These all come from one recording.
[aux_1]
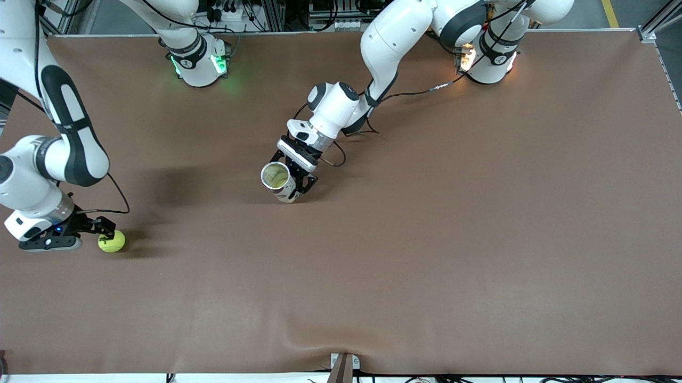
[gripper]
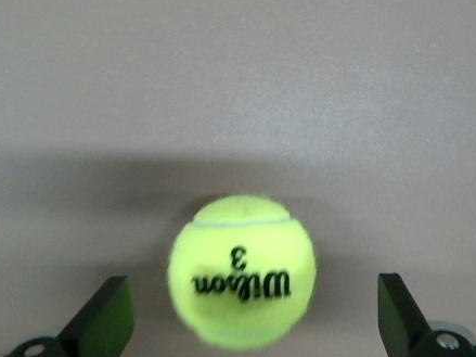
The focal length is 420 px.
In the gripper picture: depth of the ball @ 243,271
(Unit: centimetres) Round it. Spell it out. seventeen centimetres
